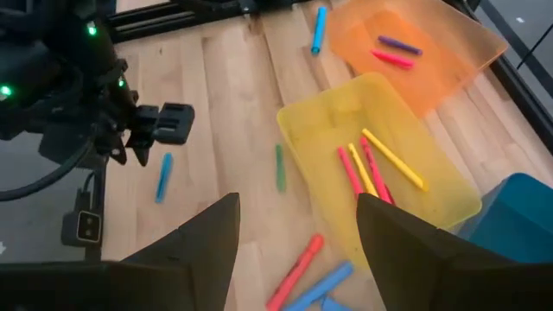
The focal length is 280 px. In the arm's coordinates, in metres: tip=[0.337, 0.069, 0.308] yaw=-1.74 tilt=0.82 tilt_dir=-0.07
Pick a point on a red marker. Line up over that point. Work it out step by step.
Red marker: pixel (304, 263)
Where the gripper would land: (306, 268)
Offset right in the picture ≈ -0.002 m
Offset up in the picture ≈ 0.005 m
Picture right, in the arm's axes = (cos(yaw), sin(yaw)) = (cos(-1.74), sin(-1.74)) = (-0.168, -0.986)
Picture up, in the arm's axes = (-sin(yaw), cos(yaw)) = (0.986, -0.168)
Move = offset right × picture right + offset up × picture up = -0.002 × (-0.168, -0.986) + 0.005 × (0.986, -0.168) = (0.005, 0.001) m
New position = tip + move = (0.337, 0.069) + (0.005, 0.001) = (0.342, 0.070) m
Length of the move = √(0.005² + 0.001²) = 0.005 m
Lined up to begin with (within 0.02 m)? 0.005 < 0.02, so yes
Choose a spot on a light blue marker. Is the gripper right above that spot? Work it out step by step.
Light blue marker: pixel (168, 158)
Where the gripper would land: (306, 268)
Offset right in the picture ≈ -0.233 m
Offset up in the picture ≈ 0.180 m
Picture right, in the arm's axes = (cos(yaw), sin(yaw)) = (cos(-1.74), sin(-1.74)) = (-0.168, -0.986)
Picture up, in the arm's axes = (-sin(yaw), cos(yaw)) = (0.986, -0.168)
Move = offset right × picture right + offset up × picture up = -0.233 × (-0.168, -0.986) + 0.180 × (0.986, -0.168) = (0.217, 0.199) m
New position = tip + move = (0.337, 0.069) + (0.217, 0.199) = (0.554, 0.268) m
Length of the move = √(0.217² + 0.199²) = 0.294 m
Lined up (within 0.02 m)? 0.294 ≥ 0.02, so no
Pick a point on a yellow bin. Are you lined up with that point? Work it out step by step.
Yellow bin: pixel (323, 122)
Where the gripper would land: (306, 268)
Offset right in the picture ≈ 0.042 m
Offset up in the picture ≈ 0.242 m
Picture right, in the arm's axes = (cos(yaw), sin(yaw)) = (cos(-1.74), sin(-1.74)) = (-0.168, -0.986)
Picture up, in the arm's axes = (-sin(yaw), cos(yaw)) = (0.986, -0.168)
Move = offset right × picture right + offset up × picture up = 0.042 × (-0.168, -0.986) + 0.242 × (0.986, -0.168) = (0.232, -0.082) m
New position = tip + move = (0.337, 0.069) + (0.232, -0.082) = (0.569, -0.013) m
Length of the move = √(0.232² + (-0.082)²) = 0.246 m
Lined up (within 0.02 m)? 0.246 ≥ 0.02, so no
